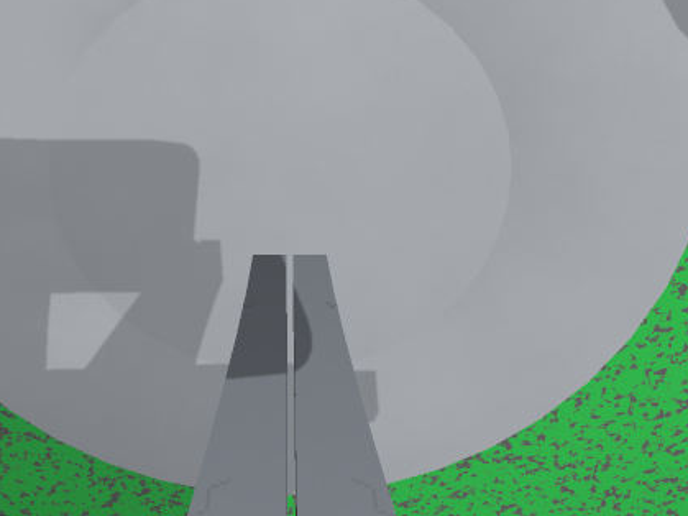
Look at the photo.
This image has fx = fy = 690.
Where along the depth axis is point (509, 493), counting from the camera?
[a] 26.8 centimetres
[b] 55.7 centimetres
a
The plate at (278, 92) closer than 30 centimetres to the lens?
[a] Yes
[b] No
a
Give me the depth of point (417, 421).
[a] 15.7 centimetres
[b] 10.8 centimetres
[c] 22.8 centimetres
c
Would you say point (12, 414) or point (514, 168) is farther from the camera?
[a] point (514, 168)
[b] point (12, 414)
b
